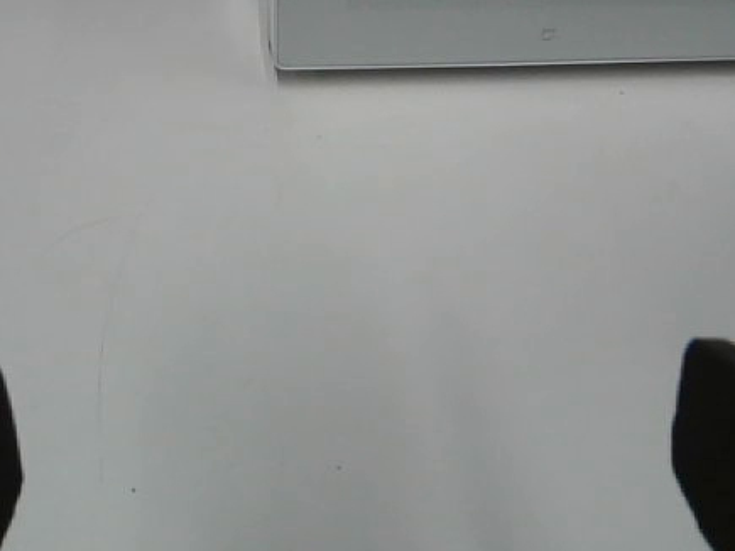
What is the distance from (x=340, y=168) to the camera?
0.50 m

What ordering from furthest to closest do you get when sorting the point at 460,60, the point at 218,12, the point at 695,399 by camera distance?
the point at 218,12 → the point at 460,60 → the point at 695,399

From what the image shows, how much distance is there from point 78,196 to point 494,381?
9.78 inches

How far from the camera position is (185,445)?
387 millimetres

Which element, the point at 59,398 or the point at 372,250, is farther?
the point at 372,250

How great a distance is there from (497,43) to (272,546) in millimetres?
331

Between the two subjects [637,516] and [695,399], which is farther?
[637,516]

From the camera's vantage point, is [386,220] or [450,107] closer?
[386,220]

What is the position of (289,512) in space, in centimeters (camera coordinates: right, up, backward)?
(-3.4, -10.4, -37.4)

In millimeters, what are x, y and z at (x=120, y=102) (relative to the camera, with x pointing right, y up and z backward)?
(-154, 108, -511)

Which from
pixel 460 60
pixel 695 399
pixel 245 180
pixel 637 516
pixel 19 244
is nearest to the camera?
pixel 695 399

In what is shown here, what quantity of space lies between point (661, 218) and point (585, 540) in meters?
0.20

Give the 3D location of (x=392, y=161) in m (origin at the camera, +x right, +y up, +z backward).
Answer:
(0.015, 0.069, -0.503)

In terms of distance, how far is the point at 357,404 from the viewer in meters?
0.41

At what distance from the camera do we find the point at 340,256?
45.8 cm

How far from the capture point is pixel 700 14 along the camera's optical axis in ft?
1.74

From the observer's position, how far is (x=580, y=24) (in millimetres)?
522

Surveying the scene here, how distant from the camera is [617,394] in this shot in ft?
1.39

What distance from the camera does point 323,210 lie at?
0.48 metres

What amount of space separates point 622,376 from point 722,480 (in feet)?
1.08

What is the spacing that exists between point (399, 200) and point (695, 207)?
0.582 feet

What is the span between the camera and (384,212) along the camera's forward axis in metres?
0.48

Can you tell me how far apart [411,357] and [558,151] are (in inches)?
7.11
